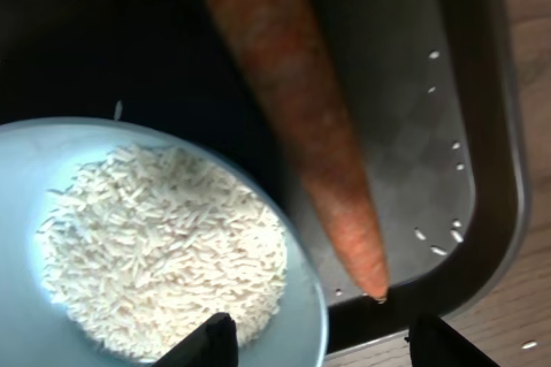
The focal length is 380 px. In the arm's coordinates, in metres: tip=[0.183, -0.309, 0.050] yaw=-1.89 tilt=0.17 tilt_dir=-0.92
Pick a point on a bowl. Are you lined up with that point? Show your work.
Bowl: pixel (27, 360)
Where the gripper would land: (311, 296)
Gap right in the picture: about -0.097 m
Gap up in the picture: about -0.032 m
Picture right, in the arm's axes = (cos(yaw), sin(yaw)) = (cos(-1.89), sin(-1.89)) = (-0.314, -0.949)
Picture up, in the arm's axes = (-sin(yaw), cos(yaw)) = (0.949, -0.314)
Move = gap right * picture right + gap up * picture up = -0.097 * (-0.314, -0.949) + (-0.032) * (0.949, -0.314) = (0.000, 0.102) m
Target = tip + move = (0.183, -0.309) + (0.000, 0.102) = (0.183, -0.207) m
Distance to move = sqrt(0.000^2 + 0.102^2) = 0.102 m
Lined up (within 0.02 m)? 0.102 >= 0.02, so no
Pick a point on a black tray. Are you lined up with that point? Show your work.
Black tray: pixel (96, 50)
Where the gripper would land: (311, 296)
Gap right in the picture: about -0.068 m
Gap up in the picture: about 0.070 m
Picture right, in the arm's axes = (cos(yaw), sin(yaw)) = (cos(-1.89), sin(-1.89)) = (-0.314, -0.949)
Picture up, in the arm's axes = (-sin(yaw), cos(yaw)) = (0.949, -0.314)
Move = gap right * picture right + gap up * picture up = -0.068 * (-0.314, -0.949) + 0.070 * (0.949, -0.314) = (0.088, 0.043) m
Target = tip + move = (0.183, -0.309) + (0.088, 0.043) = (0.271, -0.266) m
Distance to move = sqrt(0.088^2 + 0.043^2) = 0.098 m
Lined up (within 0.02 m)? 0.098 >= 0.02, so no
